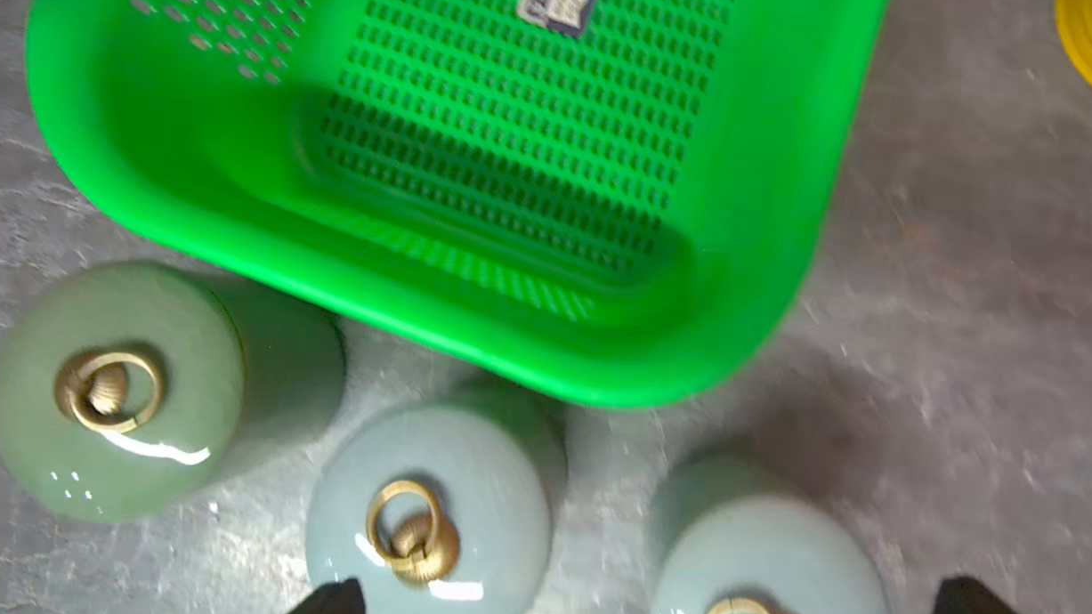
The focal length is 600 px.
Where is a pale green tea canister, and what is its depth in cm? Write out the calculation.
Position in the image: (164, 375)
Edge pixels: (109, 265), (211, 482)
Size in pixels = √((211 - 109)² + (482 - 265)²) = 240 px
True size ≈ 7.7 cm
Depth = focal length · true size / size in pixels = 600 · 7.7 / 240 = 19.2 cm
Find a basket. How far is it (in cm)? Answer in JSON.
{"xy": [301, 93], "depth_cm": 29.1}
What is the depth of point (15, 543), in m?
0.27
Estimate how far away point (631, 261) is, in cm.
29.4
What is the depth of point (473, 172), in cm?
29.5
